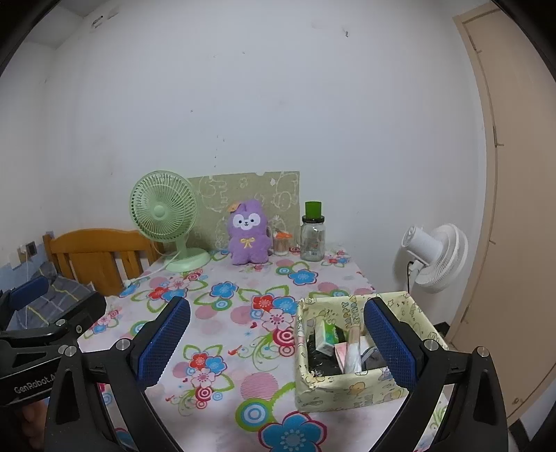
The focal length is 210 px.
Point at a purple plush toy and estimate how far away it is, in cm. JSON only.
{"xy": [250, 242], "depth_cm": 68.3}
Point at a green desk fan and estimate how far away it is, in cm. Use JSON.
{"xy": [163, 200], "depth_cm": 53.8}
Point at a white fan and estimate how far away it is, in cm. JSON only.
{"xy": [439, 251], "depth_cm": 64.4}
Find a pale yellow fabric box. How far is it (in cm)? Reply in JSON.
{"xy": [365, 388], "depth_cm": 18.4}
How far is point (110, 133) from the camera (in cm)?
64.2
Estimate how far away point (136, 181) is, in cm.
72.4
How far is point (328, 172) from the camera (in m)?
0.750
